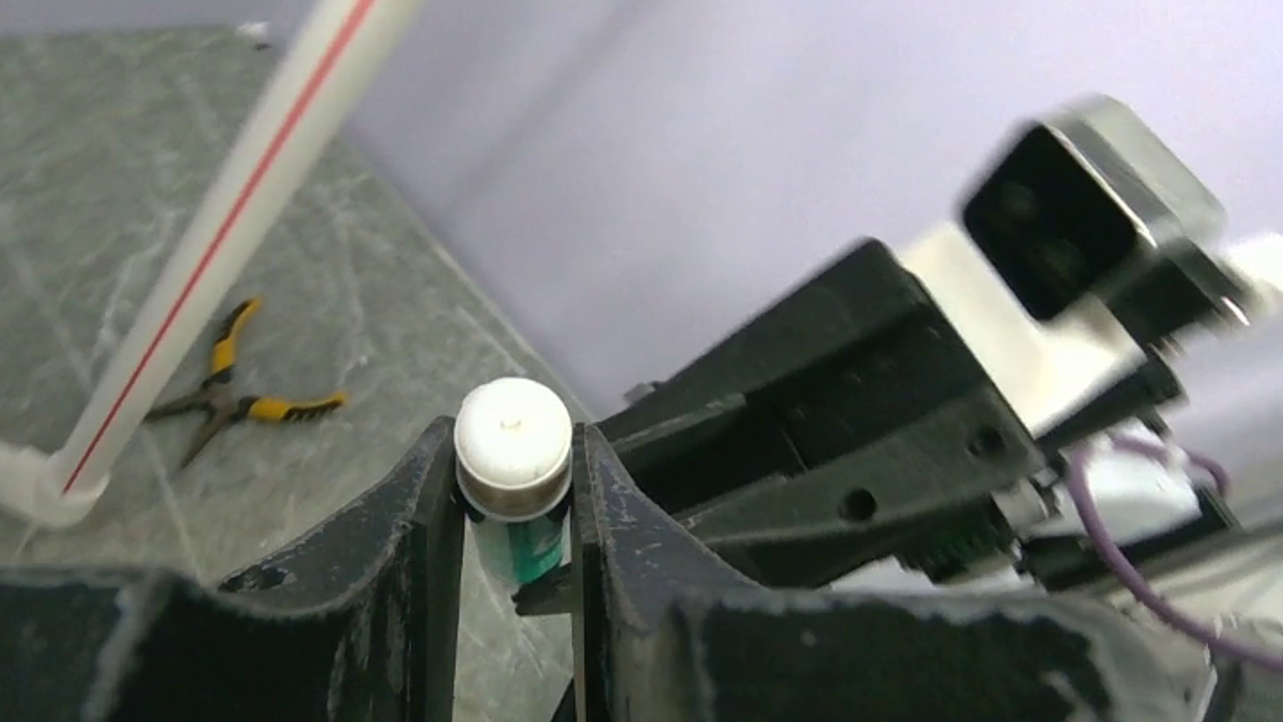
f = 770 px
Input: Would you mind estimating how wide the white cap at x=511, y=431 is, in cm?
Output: Maybe 1.8 centimeters.
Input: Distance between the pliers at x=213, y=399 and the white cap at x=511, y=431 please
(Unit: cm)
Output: Roughly 49.9 centimeters in a straight line.
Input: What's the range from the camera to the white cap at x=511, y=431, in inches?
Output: I'd estimate 4.7 inches.
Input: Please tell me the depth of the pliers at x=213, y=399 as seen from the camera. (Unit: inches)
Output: About 21.9 inches.
